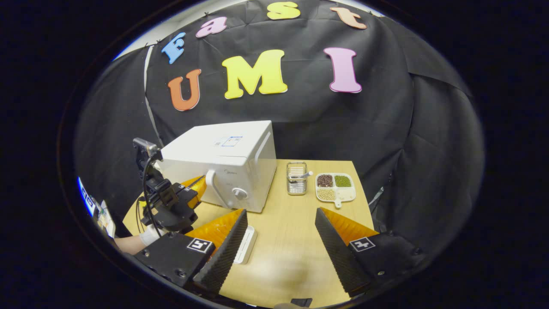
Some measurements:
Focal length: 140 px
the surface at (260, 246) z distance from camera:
32.8 centimeters
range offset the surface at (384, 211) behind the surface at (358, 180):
18.0 centimeters
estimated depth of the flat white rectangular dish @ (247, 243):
31.9 centimeters
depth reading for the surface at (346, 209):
41.4 centimeters
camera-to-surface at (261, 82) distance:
61.1 centimeters
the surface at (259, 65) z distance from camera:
55.5 centimeters
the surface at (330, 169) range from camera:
62.2 centimeters
